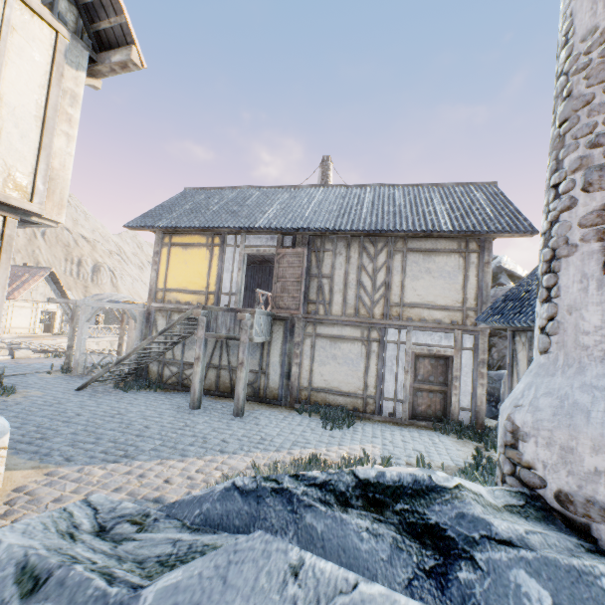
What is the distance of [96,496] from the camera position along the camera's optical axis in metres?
2.29

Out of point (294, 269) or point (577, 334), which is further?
point (294, 269)

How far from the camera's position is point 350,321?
10.3m

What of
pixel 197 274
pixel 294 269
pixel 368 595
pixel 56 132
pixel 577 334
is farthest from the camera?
pixel 197 274

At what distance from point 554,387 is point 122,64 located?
300 inches

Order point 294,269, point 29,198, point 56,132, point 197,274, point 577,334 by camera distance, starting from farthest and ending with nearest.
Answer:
point 197,274, point 294,269, point 56,132, point 29,198, point 577,334

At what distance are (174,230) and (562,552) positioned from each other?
40.7 ft

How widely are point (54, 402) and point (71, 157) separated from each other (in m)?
6.96

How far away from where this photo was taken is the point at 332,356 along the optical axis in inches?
409

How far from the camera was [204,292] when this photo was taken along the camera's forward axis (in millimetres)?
11587

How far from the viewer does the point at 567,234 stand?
2629mm

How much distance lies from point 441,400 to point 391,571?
872cm

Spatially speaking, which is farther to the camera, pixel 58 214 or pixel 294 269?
pixel 294 269

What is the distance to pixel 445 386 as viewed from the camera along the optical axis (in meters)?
9.67

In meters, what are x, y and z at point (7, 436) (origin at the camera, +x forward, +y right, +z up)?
(4.52, -4.24, -1.92)

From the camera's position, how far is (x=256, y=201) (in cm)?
1304

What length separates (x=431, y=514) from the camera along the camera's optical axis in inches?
84.1

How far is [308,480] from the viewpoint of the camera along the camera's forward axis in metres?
2.30

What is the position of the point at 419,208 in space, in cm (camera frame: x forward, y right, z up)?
(1097, 401, 324)

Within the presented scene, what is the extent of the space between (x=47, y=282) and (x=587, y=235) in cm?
3607

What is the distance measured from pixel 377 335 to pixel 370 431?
2.91m

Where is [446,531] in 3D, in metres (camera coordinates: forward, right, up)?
(2.04, 0.92, -1.46)

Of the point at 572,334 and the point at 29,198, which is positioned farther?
the point at 29,198
